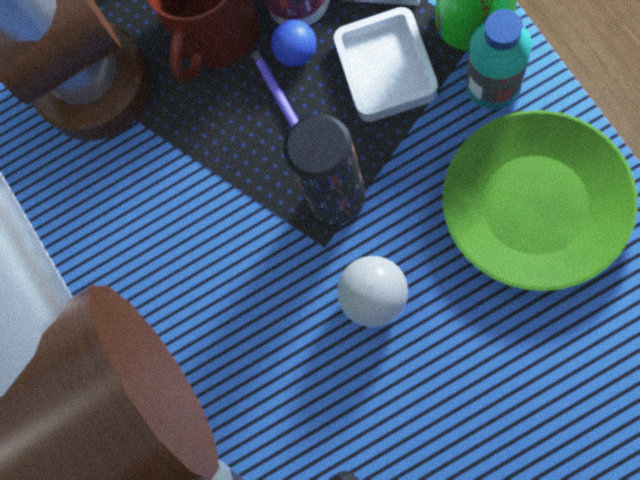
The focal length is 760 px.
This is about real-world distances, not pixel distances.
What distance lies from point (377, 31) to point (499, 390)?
0.357 metres

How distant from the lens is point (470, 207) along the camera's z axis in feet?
2.229

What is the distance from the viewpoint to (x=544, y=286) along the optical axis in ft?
2.096

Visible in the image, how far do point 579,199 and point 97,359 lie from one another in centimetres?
51.8

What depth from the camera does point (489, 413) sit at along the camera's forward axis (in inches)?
25.28

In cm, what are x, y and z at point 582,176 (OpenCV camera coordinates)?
(23.3, -5.6, 67.7)

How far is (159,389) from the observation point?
0.296 metres

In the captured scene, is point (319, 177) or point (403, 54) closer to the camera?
point (319, 177)

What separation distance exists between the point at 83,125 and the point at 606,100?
1.097 meters

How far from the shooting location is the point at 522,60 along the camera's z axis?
2.088 ft

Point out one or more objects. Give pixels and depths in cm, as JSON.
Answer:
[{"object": "pen", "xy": [274, 88], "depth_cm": 73.6}, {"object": "bottle", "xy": [498, 60], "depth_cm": 63.2}]

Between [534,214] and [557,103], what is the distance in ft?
0.362

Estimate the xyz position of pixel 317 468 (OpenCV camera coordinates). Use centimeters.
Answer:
(-0.2, 19.5, 65.1)

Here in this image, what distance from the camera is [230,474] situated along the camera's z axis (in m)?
0.335

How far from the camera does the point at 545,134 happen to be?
2.239 ft

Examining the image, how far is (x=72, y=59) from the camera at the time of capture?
649 millimetres

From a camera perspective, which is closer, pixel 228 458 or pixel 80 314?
pixel 80 314

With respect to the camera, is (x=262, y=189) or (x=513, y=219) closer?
(x=513, y=219)
